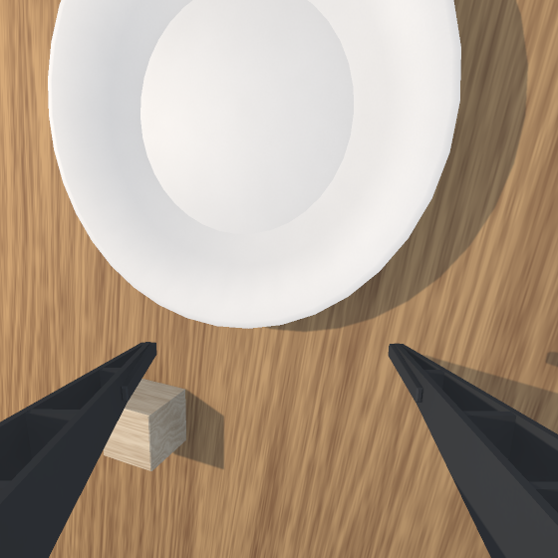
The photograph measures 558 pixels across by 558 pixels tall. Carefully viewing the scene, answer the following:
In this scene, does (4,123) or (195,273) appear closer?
(195,273)

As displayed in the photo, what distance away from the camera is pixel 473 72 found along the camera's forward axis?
173 millimetres

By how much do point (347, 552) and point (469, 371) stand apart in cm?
12.5

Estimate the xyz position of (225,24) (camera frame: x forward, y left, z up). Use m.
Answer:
(0.203, 0.024, 0.116)

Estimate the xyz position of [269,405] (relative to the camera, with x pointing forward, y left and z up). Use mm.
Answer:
(241, 5, -68)

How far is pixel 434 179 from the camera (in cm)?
16.4

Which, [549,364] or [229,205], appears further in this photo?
[229,205]

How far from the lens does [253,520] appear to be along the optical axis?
0.860 ft

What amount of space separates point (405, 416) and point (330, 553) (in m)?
0.097

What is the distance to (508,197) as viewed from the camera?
0.581 ft

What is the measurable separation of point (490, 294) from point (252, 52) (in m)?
0.149

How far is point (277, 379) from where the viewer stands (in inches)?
9.29

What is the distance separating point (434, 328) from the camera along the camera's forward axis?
199 millimetres

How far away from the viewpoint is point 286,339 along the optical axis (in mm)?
229

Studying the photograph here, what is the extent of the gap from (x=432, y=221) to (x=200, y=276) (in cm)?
11.3

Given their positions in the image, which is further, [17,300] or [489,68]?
[17,300]

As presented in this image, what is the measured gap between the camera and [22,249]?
292 millimetres
